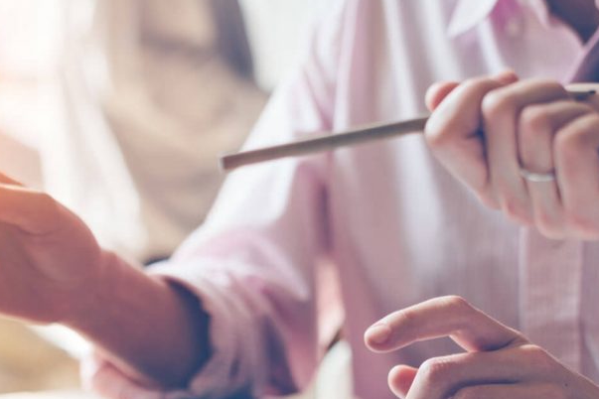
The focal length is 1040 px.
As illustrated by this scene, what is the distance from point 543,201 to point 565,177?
0.02 meters

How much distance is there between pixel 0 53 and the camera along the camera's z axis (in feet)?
5.92

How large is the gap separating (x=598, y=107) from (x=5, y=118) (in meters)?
1.36

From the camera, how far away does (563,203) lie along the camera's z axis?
0.47 metres

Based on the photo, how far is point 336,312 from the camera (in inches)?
34.8

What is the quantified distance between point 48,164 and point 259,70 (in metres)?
0.35

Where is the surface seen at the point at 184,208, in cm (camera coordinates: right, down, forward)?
(-15, 1, 140)

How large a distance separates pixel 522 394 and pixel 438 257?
0.37 m

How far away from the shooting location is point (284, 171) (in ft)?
2.75

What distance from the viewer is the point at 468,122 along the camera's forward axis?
489 mm

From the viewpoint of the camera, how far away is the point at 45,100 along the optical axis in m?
1.54

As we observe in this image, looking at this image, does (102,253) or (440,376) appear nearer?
(440,376)

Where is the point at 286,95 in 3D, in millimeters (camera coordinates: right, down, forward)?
(-11, -90, 907)

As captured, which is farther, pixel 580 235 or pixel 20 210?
pixel 20 210

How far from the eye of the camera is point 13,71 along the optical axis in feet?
5.92

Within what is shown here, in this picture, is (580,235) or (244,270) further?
(244,270)

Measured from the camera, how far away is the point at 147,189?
1.39m

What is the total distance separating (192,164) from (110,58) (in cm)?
18

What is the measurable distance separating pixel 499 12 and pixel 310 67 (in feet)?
0.56

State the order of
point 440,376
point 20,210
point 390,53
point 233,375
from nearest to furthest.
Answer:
point 440,376
point 20,210
point 233,375
point 390,53

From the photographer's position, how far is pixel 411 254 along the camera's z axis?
2.72ft

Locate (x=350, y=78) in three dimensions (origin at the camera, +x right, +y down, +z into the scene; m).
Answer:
(0.04, -0.10, 0.87)

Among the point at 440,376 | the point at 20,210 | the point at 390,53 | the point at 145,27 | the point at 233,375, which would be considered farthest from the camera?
the point at 145,27
